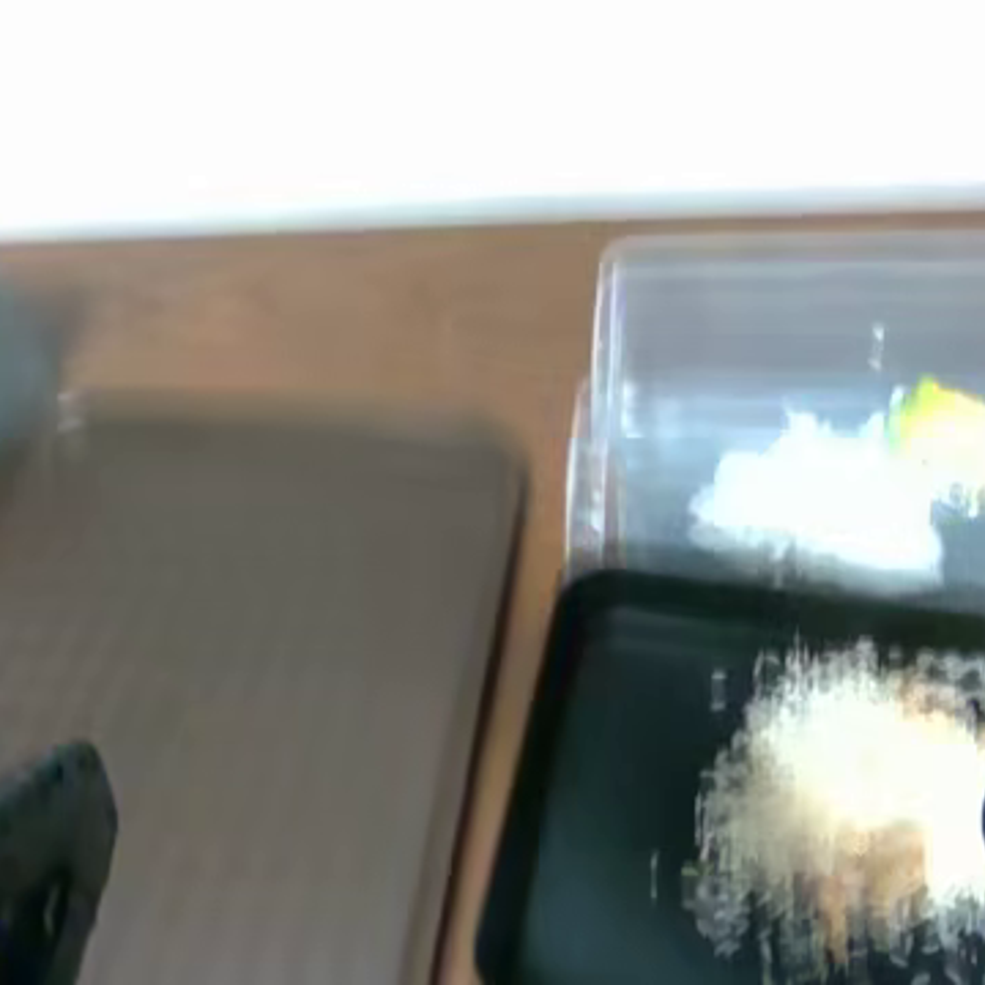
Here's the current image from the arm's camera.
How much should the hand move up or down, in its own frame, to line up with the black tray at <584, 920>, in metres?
down 0.205 metres
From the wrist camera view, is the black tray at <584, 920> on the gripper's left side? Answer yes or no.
no
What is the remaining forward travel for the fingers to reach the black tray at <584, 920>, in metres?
0.155 metres
